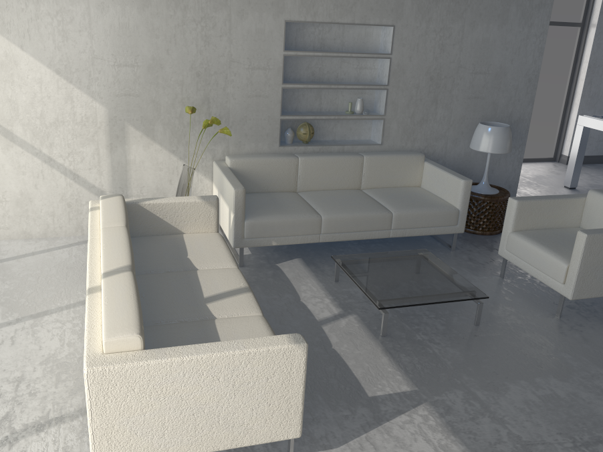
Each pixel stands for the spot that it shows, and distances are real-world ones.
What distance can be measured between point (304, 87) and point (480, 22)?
164cm

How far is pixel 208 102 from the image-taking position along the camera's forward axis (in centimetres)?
460

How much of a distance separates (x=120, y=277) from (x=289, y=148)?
267 cm

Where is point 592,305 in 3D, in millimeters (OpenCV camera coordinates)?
(1948, 531, 4017)

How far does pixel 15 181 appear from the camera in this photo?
4349 mm

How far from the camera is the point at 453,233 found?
4736 mm

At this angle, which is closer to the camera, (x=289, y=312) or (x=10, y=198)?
(x=289, y=312)

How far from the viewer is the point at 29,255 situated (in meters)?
4.23

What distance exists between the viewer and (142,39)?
429 centimetres

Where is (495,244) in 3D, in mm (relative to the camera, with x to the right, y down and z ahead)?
(1621, 154, 4995)

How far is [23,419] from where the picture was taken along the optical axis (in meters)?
2.59

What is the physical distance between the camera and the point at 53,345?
10.4 ft

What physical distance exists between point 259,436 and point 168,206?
72.2 inches

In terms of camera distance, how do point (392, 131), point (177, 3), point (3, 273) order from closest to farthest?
point (3, 273) < point (177, 3) < point (392, 131)

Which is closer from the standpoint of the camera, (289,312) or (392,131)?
(289,312)

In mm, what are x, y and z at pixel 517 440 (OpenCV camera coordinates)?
(967, 962, 2670)

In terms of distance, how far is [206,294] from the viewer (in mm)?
2997

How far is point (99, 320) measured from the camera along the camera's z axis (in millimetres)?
2277

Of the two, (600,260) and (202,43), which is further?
(202,43)

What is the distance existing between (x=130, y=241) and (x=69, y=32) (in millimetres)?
2043

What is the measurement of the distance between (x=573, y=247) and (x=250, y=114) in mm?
2546

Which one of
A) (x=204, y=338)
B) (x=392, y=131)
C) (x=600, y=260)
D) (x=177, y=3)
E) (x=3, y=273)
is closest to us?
(x=204, y=338)

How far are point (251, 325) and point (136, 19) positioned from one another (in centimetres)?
263
